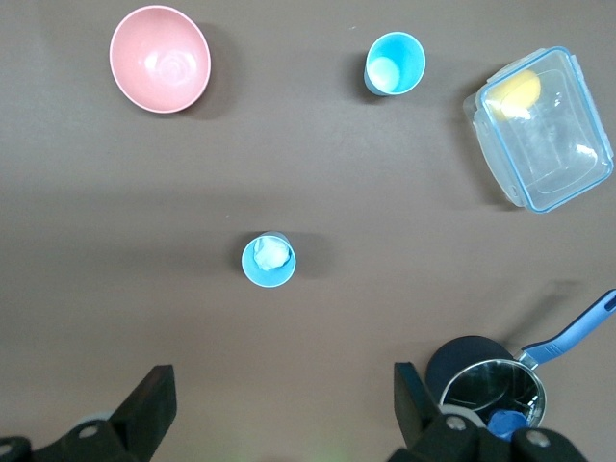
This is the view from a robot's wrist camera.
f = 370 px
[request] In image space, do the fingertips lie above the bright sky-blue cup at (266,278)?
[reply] no
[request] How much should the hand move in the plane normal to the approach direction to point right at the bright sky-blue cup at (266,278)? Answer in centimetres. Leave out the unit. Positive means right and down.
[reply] -5.3, 5.7
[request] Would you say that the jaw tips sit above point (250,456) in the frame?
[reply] yes
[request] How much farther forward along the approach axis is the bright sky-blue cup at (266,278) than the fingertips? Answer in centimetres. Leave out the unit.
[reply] 40.2
